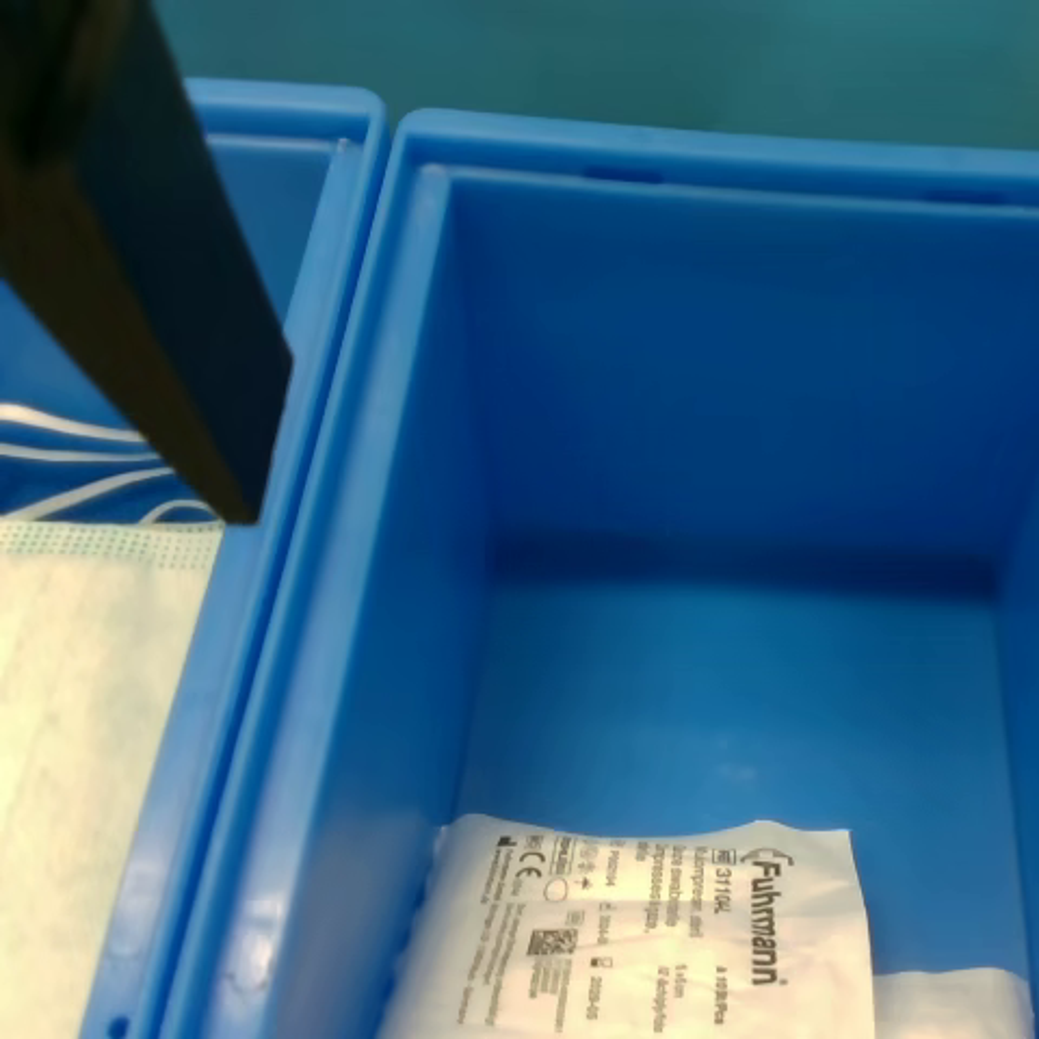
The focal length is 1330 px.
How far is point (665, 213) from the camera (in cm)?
26.5
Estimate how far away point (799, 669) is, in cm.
33.8
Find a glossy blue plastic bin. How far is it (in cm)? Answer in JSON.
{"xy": [763, 477], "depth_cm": 33.0}
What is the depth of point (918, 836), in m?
0.314
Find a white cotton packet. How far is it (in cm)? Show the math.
Location: (728, 931)
Edges: (416, 927), (866, 927)
Size in the image = 866 − 416 = 450 px
Physical size ≈ 9.0 cm
Depth = focal length × physical size ÷ size in the image = 1330 × 9.0 ÷ 450 = 26.6 cm
